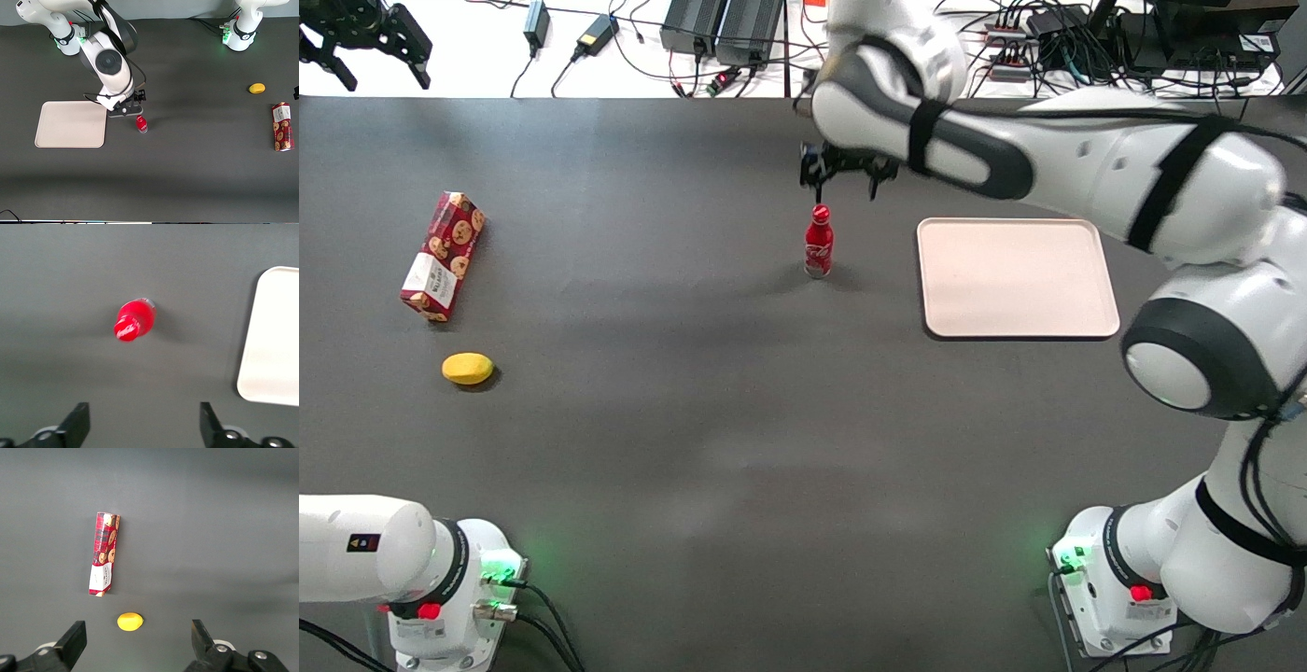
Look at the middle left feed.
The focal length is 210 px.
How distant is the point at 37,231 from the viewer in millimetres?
381

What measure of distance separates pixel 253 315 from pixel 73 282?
0.350 metres

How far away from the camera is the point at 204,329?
410 mm

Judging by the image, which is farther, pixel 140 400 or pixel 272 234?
pixel 140 400

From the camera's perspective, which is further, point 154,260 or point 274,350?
point 274,350

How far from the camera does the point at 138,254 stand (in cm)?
38.3

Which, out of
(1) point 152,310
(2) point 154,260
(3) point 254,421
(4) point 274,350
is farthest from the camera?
(3) point 254,421

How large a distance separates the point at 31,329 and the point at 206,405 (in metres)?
0.404

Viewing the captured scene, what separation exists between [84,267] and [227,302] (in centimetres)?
27.8

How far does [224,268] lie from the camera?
383 millimetres

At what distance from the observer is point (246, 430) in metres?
0.456

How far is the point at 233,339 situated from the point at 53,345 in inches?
14.39

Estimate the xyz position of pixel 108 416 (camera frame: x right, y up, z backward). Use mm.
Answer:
(-91, -178, -462)

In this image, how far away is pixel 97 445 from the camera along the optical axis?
1.574 feet

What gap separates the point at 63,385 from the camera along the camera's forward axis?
1.476ft

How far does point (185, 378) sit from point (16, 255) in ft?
1.323

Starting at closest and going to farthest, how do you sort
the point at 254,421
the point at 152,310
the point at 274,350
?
the point at 152,310
the point at 274,350
the point at 254,421

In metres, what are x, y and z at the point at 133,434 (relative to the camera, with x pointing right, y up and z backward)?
(-0.036, -0.223, -0.470)

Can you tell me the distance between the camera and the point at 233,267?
38.1 cm

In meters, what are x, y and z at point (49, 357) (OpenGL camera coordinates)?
(-0.206, -0.044, -0.437)

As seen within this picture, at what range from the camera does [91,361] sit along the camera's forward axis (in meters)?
0.435

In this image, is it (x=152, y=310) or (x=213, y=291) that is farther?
(x=213, y=291)

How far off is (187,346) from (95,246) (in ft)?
0.842
